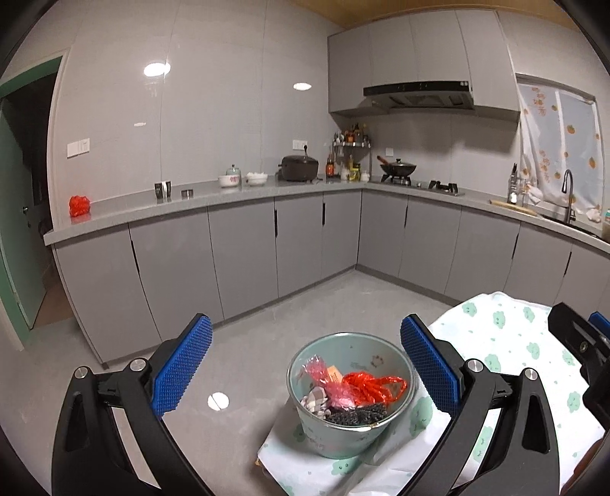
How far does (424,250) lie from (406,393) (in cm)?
143.7

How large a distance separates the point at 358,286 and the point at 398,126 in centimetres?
157.4

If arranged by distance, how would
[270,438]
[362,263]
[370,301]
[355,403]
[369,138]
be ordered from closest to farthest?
1. [355,403]
2. [270,438]
3. [370,301]
4. [362,263]
5. [369,138]

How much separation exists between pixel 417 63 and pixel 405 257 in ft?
5.288

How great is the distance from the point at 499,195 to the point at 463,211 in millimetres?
624

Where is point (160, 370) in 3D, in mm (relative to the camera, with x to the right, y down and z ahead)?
(-53, 44, 66)

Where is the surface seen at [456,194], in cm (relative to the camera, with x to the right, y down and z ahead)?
(108.8, -40.6, 140.3)

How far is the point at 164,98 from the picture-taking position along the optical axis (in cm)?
109.0

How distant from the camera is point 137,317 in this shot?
2.948ft

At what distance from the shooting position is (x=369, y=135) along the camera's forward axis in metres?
2.193

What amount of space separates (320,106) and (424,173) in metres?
1.182

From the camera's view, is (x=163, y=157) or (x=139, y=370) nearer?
(x=139, y=370)

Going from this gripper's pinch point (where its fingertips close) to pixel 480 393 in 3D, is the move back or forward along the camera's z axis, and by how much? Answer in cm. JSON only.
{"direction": "back", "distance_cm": 8.1}

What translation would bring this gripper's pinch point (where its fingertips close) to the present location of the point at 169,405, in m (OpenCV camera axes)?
(-0.051, 0.023, -0.067)

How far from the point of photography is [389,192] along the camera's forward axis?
164.8cm

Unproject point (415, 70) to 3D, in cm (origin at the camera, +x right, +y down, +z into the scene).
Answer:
(88.3, -144.6, 130.8)

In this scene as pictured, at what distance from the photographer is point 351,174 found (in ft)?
6.415

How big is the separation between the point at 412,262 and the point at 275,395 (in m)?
1.317

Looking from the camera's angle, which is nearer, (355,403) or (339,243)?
(355,403)

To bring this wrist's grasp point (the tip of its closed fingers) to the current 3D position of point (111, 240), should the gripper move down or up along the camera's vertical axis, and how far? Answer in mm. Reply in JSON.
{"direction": "up", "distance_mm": 77}

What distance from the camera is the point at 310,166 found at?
1.649 m

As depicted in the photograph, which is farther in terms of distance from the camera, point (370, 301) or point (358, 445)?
point (370, 301)

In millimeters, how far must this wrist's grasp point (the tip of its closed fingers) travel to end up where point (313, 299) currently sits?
1562

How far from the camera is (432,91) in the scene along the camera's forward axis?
3.981 ft

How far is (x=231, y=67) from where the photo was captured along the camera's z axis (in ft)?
4.281

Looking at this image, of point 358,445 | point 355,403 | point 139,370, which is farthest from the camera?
point 355,403

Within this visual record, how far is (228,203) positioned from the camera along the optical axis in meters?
1.105
